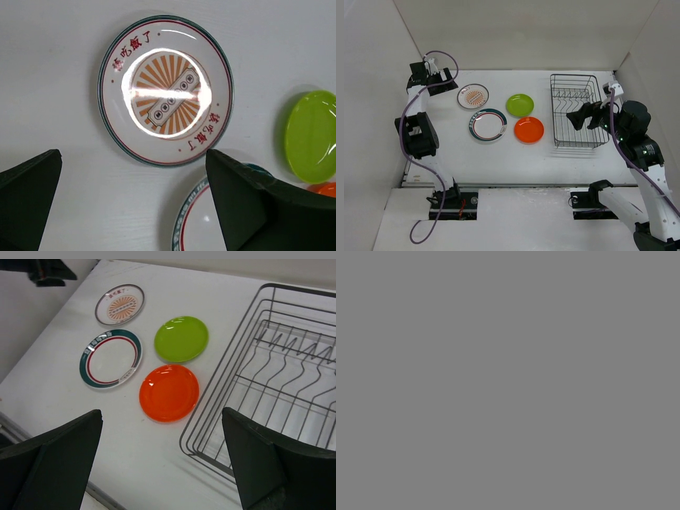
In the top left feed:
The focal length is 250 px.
### How far forward must the end effector still travel before its fingertips come level with the patterned plate near (165,90) (inches)? Tell me briefly.
5.7 inches along the approach axis.

### Gripper pointing at the patterned plate near (165,90) with under 1.6 inches of offset from its axis? (yes/no)
No.

